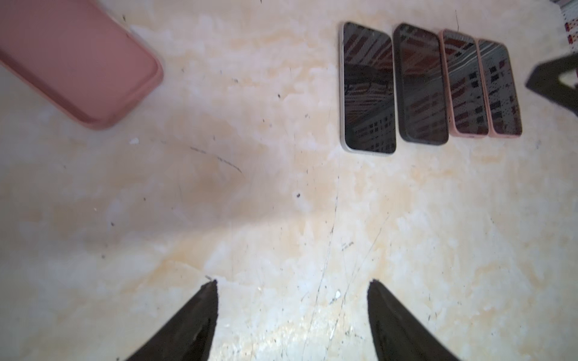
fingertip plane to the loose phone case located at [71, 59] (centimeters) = 11.8
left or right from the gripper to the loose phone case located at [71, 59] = left
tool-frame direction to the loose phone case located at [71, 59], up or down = up
